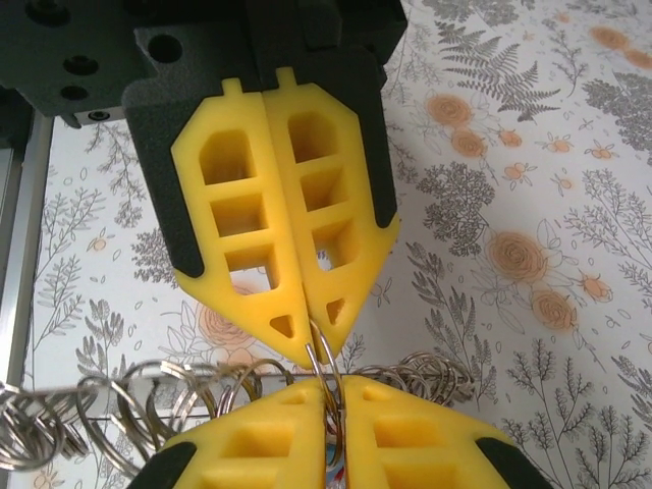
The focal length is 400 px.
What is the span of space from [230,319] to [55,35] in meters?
0.07

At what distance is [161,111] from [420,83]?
1.096 feet

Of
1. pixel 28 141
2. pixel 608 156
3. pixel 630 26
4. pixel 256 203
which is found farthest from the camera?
pixel 630 26

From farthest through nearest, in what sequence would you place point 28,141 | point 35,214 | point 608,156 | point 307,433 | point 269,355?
point 608,156
point 28,141
point 35,214
point 269,355
point 307,433

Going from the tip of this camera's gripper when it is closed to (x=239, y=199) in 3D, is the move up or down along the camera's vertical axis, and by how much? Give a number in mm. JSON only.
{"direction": "up", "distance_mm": 45}

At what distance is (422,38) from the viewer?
0.40m

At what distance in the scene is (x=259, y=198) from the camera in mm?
84

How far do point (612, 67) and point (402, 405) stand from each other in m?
0.47

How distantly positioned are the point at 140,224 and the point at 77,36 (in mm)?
207

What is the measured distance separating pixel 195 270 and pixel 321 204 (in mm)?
35

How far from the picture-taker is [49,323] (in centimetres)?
22.8

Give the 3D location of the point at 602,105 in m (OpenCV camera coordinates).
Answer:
(0.256, -0.130, 0.368)

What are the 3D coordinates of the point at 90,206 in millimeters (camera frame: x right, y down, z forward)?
(-164, -26, 271)

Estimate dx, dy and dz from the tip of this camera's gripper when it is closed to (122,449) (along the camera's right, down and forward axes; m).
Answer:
(-0.106, 0.068, 0.106)

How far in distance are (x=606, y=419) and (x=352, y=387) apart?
22.0 cm

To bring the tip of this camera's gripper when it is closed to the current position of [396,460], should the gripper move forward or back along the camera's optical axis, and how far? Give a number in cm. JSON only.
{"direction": "back", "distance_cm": 3.5}

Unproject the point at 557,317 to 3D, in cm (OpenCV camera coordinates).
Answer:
(14.7, 4.7, 25.4)

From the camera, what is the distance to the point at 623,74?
395mm

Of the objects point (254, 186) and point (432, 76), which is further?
point (432, 76)

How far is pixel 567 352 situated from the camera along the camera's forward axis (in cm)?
24.2

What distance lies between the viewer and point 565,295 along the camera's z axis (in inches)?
10.33

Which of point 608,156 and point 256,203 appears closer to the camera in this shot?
point 256,203

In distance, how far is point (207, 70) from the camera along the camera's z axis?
78mm

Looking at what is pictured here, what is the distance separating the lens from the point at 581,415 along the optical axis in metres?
0.22

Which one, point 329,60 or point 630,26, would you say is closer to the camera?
point 329,60

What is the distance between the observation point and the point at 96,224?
0.26m

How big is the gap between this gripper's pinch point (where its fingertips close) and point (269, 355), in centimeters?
14.2
